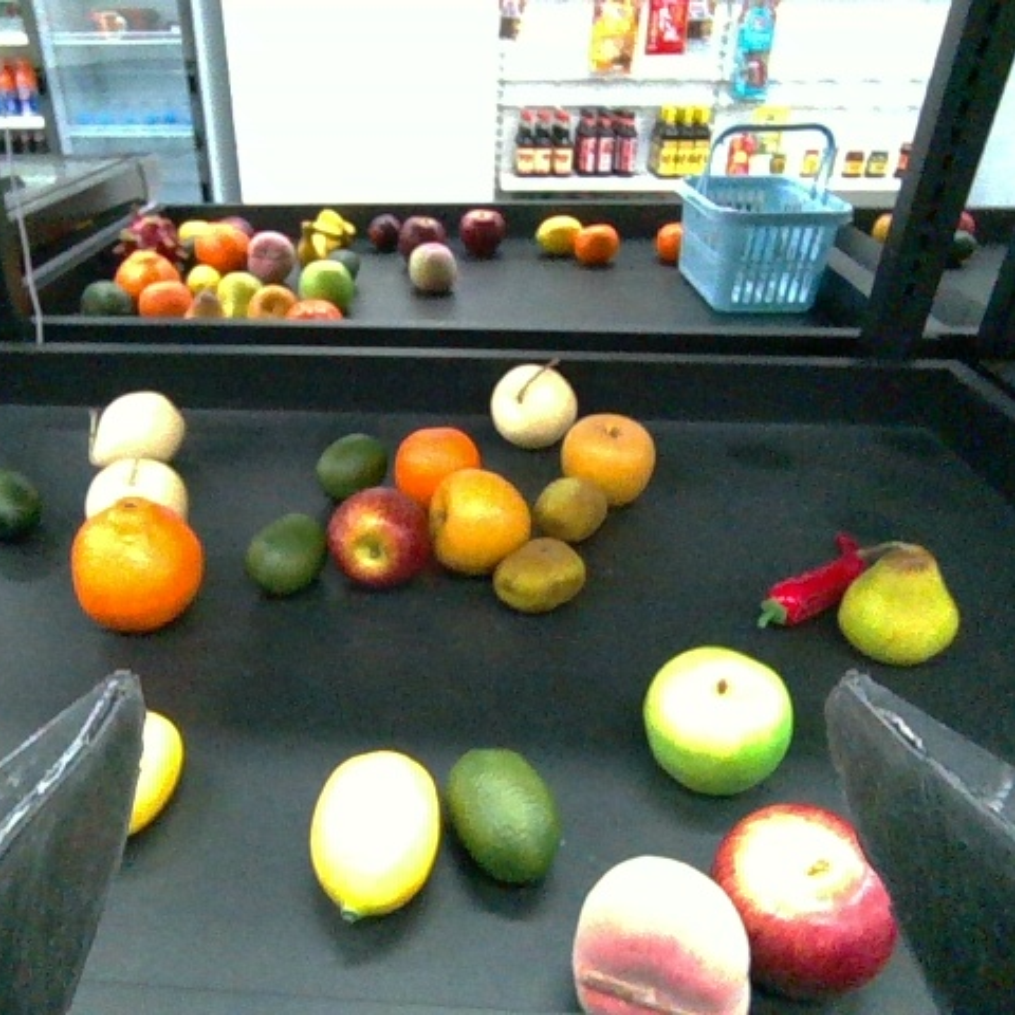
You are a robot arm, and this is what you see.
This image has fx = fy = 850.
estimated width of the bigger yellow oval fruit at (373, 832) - 7.1 centimeters
